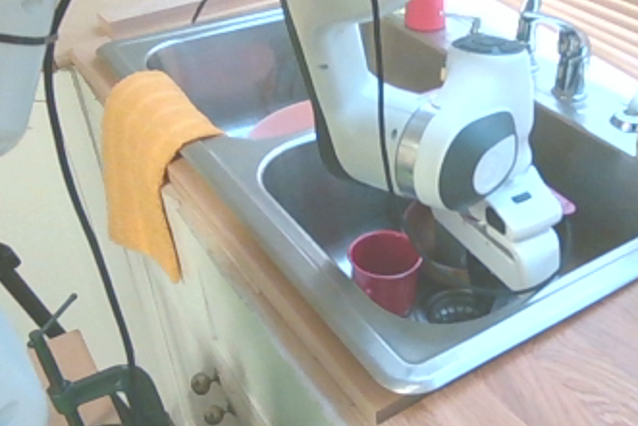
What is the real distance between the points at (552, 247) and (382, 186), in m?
0.185
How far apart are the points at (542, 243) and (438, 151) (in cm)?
17.1
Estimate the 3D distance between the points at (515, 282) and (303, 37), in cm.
33.7
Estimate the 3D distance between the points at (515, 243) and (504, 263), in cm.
5.5
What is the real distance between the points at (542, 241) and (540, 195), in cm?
4.6
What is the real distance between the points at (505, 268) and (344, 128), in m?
0.234
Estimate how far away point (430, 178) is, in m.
0.651
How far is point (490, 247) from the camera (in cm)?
81.0
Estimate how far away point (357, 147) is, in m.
0.686
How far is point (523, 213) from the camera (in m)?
0.740
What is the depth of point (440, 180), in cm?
64.7
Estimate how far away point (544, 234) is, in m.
0.754
